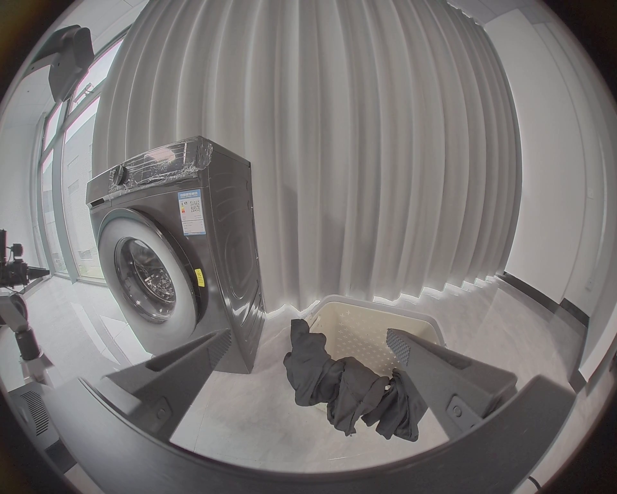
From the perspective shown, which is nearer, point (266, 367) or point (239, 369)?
point (239, 369)

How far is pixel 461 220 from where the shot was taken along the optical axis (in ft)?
2.766

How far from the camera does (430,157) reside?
28.99 inches

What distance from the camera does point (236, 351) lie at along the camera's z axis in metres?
0.503

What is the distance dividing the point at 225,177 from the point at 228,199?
6.9cm

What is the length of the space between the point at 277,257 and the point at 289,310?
0.352 meters

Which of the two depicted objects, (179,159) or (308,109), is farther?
(308,109)

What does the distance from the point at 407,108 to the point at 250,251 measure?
1080 mm

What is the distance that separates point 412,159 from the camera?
0.734m

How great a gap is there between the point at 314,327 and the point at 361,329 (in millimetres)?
181

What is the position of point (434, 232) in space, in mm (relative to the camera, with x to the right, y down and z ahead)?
(751, -87, 858)

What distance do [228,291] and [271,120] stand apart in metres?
0.759

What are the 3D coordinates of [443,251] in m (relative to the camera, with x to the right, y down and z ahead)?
(0.917, 0.035, 0.955)

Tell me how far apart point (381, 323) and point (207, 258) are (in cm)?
56.0

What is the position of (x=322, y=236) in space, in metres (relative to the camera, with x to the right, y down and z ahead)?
(0.072, -0.056, 0.905)

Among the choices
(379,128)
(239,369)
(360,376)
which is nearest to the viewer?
(360,376)

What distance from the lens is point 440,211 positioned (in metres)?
0.815

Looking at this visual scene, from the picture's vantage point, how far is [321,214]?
0.868 meters

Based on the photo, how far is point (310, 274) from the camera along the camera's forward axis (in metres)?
0.934

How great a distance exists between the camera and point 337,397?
295 mm

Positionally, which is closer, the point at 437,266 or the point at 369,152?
the point at 369,152

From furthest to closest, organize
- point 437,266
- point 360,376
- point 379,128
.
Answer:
1. point 437,266
2. point 379,128
3. point 360,376

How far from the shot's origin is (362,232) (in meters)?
0.879
